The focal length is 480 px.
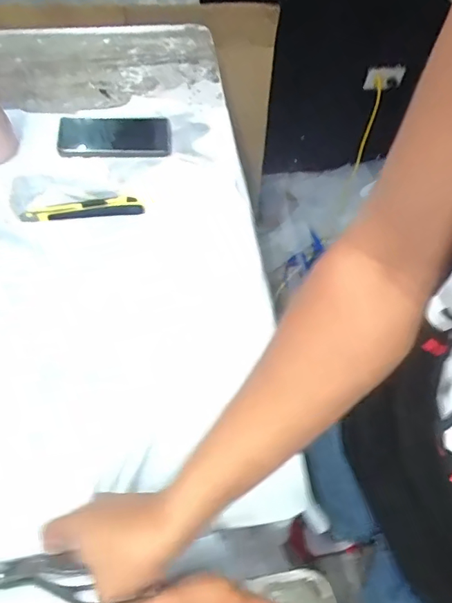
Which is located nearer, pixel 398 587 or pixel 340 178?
pixel 398 587

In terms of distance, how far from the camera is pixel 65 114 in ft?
2.462

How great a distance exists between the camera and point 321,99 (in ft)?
5.182

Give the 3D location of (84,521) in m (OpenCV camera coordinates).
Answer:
(-0.111, 0.172, 0.376)

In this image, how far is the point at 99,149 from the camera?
709mm

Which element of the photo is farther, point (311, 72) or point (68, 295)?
point (311, 72)

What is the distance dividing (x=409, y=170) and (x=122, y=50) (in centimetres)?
74.2

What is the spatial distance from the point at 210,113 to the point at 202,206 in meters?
0.189

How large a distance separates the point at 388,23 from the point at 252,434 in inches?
59.61

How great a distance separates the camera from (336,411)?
342 mm

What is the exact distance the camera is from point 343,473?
1.992 feet

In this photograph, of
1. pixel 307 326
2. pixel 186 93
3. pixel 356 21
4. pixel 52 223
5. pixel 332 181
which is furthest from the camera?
pixel 332 181

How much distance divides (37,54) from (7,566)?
0.768 meters

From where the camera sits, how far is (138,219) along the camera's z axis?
0.662 m

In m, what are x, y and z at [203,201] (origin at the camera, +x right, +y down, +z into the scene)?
(-0.032, -0.144, 0.692)

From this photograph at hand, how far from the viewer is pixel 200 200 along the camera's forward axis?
2.266 ft

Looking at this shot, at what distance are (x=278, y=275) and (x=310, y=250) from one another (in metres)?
0.149

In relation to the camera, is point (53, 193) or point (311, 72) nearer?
point (53, 193)

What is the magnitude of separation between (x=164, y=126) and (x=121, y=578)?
24.48 inches

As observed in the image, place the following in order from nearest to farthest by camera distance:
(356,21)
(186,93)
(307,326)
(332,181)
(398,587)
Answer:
(307,326) → (398,587) → (186,93) → (356,21) → (332,181)

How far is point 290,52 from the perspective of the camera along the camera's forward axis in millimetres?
1356

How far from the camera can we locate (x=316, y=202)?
1.655 m

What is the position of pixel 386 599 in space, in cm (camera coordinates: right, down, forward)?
(18.7, 34.7, 55.8)
